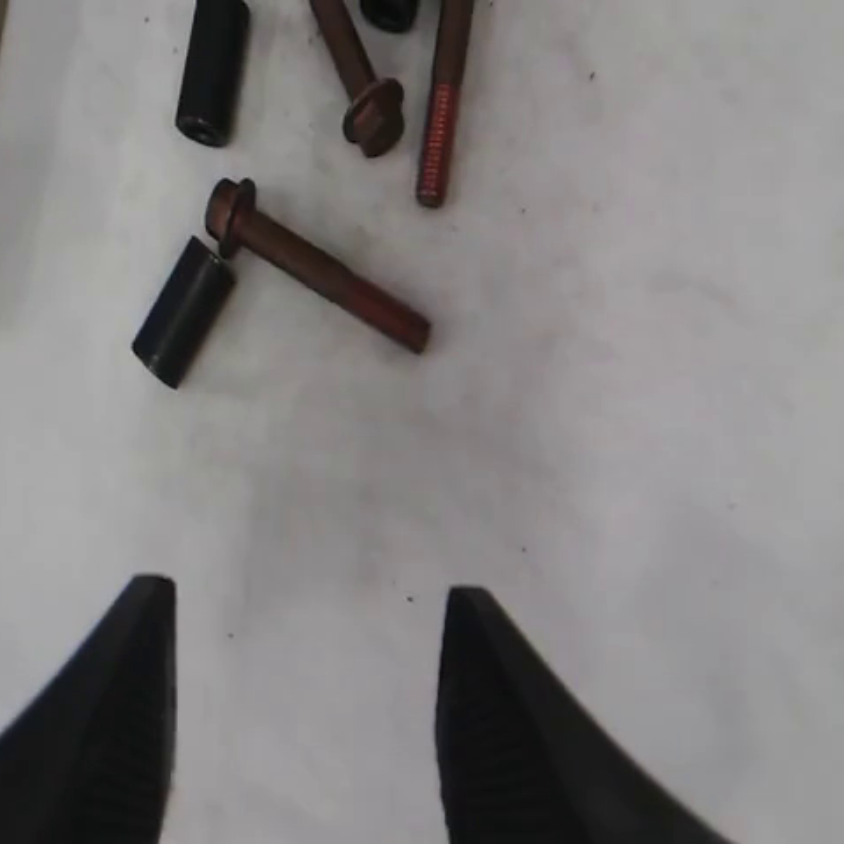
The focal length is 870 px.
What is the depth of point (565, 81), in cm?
22.1
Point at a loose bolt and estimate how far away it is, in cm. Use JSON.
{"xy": [315, 262], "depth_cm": 21.7}
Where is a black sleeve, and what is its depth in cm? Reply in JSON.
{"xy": [181, 312], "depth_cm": 22.7}
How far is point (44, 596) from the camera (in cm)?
23.7
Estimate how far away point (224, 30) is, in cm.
23.1
